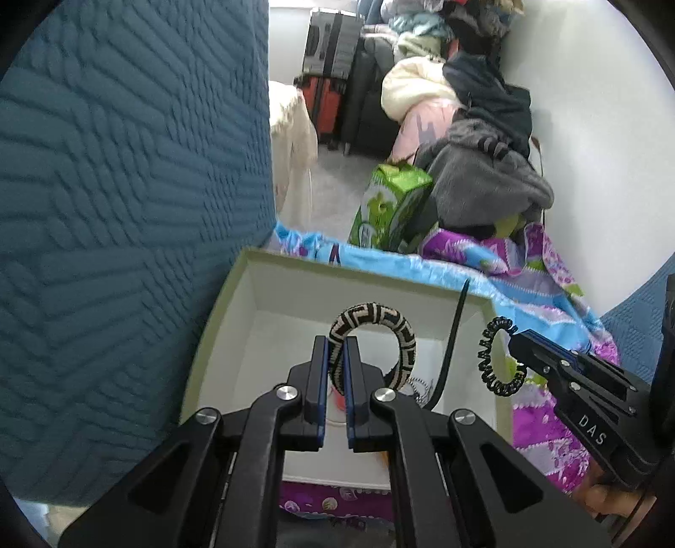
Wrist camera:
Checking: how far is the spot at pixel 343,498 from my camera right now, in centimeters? 17.8 centimeters
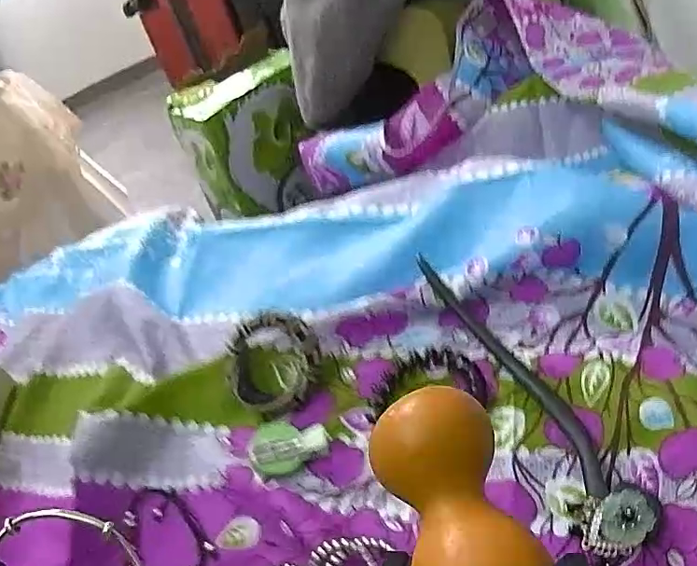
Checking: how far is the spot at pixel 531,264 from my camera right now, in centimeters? 26.8 centimeters
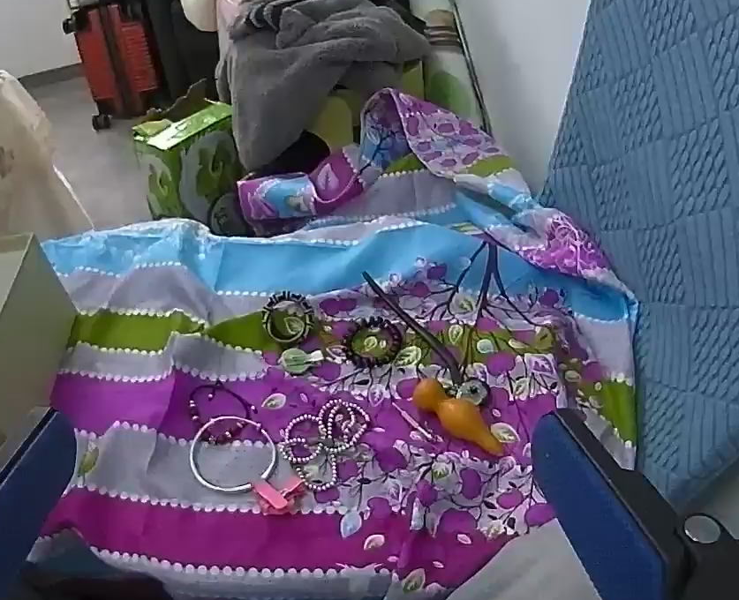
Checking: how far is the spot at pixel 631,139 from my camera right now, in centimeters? 38.6 centimeters
